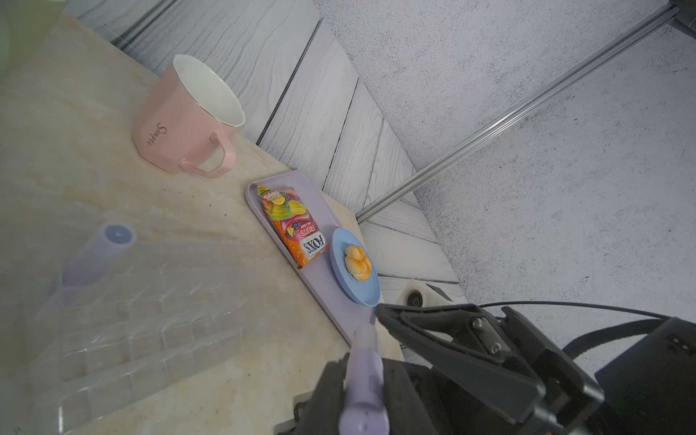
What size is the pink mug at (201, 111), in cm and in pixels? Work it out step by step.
Real size ≈ 12.2 cm
Edges: (167, 170), (221, 79)
Size in the image = √((221 − 167)² + (170 − 79)²) = 106 px
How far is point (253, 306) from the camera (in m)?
0.322
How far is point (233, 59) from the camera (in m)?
0.409
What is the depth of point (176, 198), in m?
0.297
